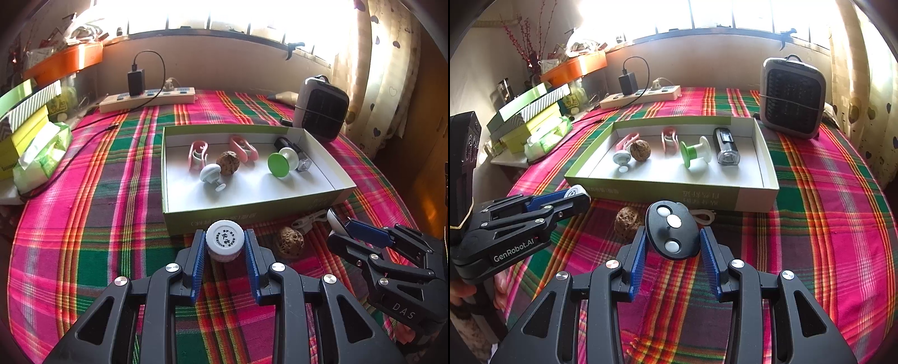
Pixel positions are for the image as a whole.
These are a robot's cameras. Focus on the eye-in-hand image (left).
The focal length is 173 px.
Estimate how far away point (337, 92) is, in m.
0.251
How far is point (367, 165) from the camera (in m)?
0.318
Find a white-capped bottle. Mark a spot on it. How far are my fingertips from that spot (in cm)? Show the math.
Where the fingertips would meet: pixel (223, 235), depth: about 13.1 cm
White-capped bottle: pixel (225, 243), depth: about 11.0 cm
Forward = object depth - fingertip depth = 11.0 - 13.1 = -2.1 cm
Right of the fingertips: about 0.1 cm
Down from the fingertips: about 0.0 cm
Distance = sqrt(forward^2 + right^2 + down^2) = sqrt((-2.1)^2 + 0.1^2 + 0.0^2) = 2.1 cm
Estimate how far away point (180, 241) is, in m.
0.149
